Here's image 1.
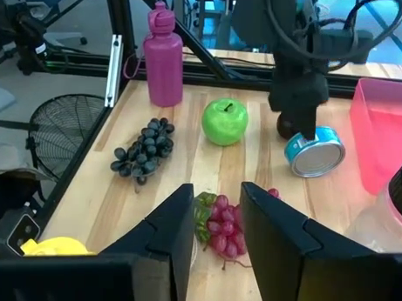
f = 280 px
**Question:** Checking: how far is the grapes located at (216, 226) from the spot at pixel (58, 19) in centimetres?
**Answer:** ~322.7 centimetres.

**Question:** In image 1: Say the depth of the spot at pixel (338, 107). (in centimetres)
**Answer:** ~60.8 centimetres.

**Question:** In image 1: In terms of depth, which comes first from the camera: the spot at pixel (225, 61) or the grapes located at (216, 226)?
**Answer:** The grapes located at (216, 226).

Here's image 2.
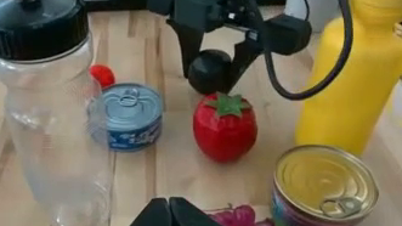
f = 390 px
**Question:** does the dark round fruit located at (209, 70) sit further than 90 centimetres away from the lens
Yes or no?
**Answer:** No.

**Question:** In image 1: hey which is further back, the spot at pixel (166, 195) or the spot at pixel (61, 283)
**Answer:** The spot at pixel (166, 195).

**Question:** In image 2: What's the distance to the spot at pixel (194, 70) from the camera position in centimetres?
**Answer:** ~49.6 centimetres.

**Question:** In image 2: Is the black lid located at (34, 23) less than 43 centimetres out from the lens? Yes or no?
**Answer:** Yes.

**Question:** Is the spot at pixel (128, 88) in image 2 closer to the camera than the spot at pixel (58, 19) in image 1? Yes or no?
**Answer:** Yes.

